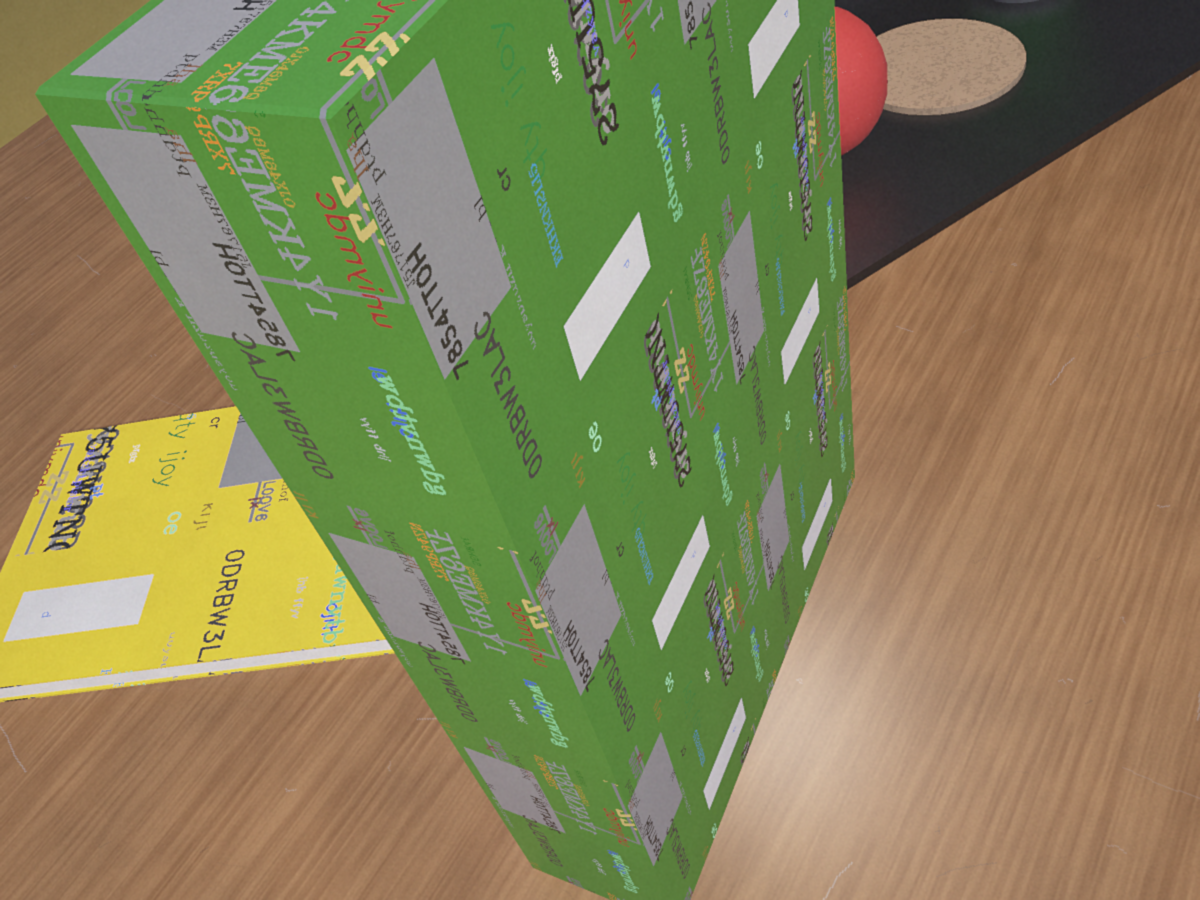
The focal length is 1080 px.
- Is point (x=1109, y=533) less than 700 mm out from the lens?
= Yes
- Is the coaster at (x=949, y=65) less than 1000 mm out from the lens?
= Yes
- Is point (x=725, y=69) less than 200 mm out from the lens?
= No
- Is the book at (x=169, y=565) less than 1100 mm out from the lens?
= Yes
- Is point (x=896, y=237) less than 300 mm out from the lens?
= No
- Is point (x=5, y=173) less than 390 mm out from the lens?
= No
